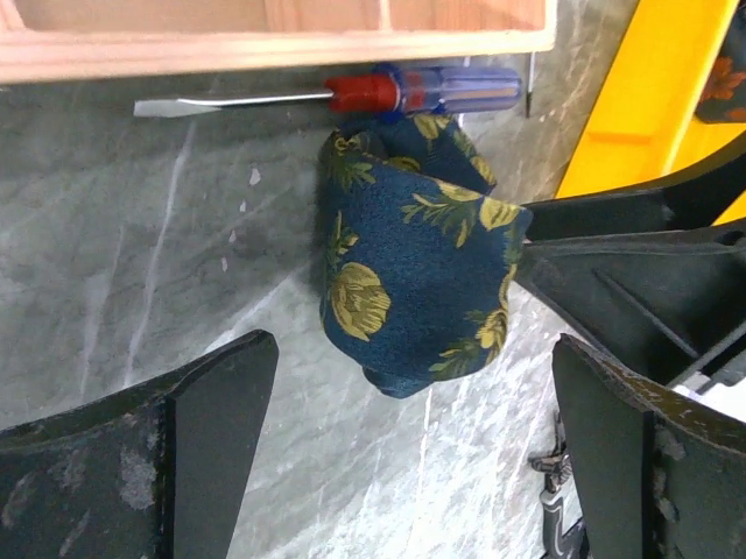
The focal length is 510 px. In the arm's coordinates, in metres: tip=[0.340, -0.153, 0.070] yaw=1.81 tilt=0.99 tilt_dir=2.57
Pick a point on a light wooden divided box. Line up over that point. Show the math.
Light wooden divided box: pixel (9, 40)
Going straight down, the gripper lands at: (388, 332)
Offset right in the image: about -0.081 m
Offset up in the image: about 0.071 m
Image right, in the arm's axes = (cos(yaw), sin(yaw)) = (cos(1.81), sin(1.81)) = (-0.237, 0.972)
Image up, in the arm's axes = (-sin(yaw), cos(yaw)) = (-0.972, -0.237)
Move = offset right * image right + offset up * image up = -0.081 * (-0.237, 0.972) + 0.071 * (-0.972, -0.237) = (-0.050, -0.096) m
Target = tip + move = (0.340, -0.153) + (-0.050, -0.096) = (0.290, -0.249) m
Length of the move = sqrt((-0.050)^2 + (-0.096)^2) = 0.108 m
Already lined up (within 0.02 m)? 0.108 >= 0.02, so no
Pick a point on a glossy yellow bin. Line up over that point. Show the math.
Glossy yellow bin: pixel (645, 136)
Going straight down, the gripper lands at: (388, 332)
Offset right in the image: about 0.192 m
Offset up in the image: about 0.061 m
Image right, in the arm's axes = (cos(yaw), sin(yaw)) = (cos(1.81), sin(1.81)) = (-0.237, 0.972)
Image up, in the arm's axes = (-sin(yaw), cos(yaw)) = (-0.972, -0.237)
Move = offset right * image right + offset up * image up = 0.192 * (-0.237, 0.972) + 0.061 * (-0.972, -0.237) = (-0.105, 0.172) m
Target = tip + move = (0.340, -0.153) + (-0.105, 0.172) = (0.235, 0.019) m
Length of the move = sqrt((-0.105)^2 + 0.172^2) = 0.202 m
Already lined up (within 0.02 m)? 0.202 >= 0.02, so no
